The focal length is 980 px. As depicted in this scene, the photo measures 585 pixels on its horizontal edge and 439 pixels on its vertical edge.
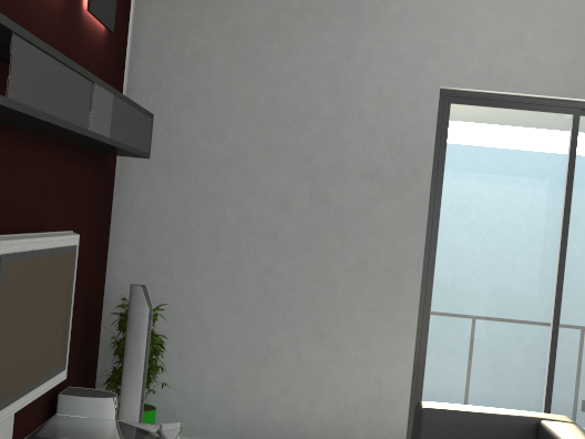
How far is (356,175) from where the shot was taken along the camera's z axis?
23.0 ft

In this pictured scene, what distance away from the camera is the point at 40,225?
17.0ft

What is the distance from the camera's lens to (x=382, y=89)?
700 cm

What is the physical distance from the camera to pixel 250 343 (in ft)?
23.0

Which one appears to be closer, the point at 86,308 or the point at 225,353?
the point at 86,308

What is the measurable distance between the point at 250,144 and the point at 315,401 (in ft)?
6.21

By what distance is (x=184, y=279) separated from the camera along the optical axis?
7.03 meters

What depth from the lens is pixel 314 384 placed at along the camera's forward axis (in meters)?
7.01

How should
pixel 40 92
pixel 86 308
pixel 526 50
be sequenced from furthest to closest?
pixel 526 50
pixel 86 308
pixel 40 92

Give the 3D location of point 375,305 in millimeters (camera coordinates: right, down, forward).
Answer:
(587, 612, 7004)

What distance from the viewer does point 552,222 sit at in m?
7.09

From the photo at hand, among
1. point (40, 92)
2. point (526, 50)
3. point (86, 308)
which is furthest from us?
point (526, 50)

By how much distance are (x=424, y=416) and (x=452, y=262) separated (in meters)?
1.68

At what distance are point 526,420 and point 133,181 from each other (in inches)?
125

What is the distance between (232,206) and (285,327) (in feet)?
3.09

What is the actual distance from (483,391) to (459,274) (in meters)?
0.86

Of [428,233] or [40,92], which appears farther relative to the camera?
[428,233]

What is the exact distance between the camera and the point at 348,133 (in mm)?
7005

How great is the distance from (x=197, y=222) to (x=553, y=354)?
2723 millimetres

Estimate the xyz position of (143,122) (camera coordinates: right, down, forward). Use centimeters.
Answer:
(-95, -62, 626)

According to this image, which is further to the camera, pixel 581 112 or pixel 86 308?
pixel 581 112

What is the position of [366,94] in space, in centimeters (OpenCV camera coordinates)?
(52, -89, 700)

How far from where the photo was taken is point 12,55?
11.5 ft
